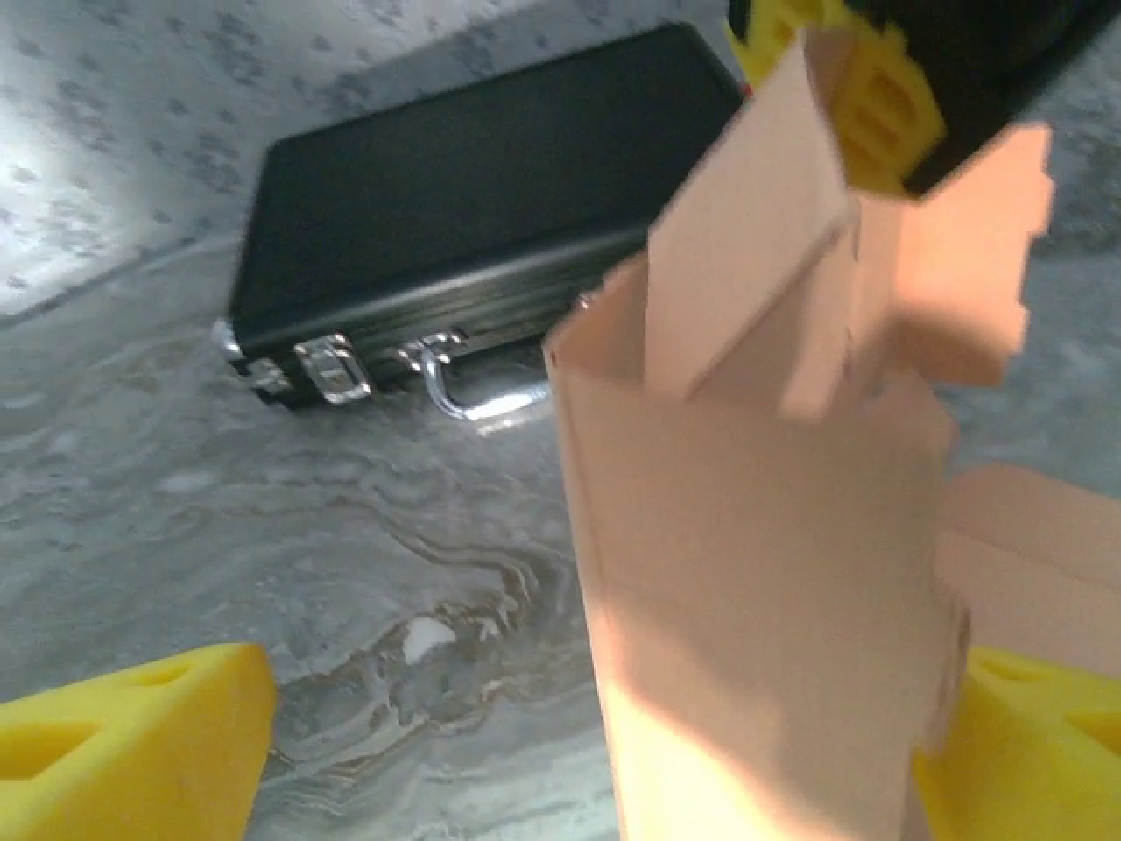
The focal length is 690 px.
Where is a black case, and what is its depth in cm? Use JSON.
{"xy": [426, 228], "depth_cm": 35.2}
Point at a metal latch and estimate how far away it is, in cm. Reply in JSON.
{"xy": [328, 358], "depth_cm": 33.7}
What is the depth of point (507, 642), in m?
0.270
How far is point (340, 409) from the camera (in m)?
0.376
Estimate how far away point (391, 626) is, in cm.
28.6
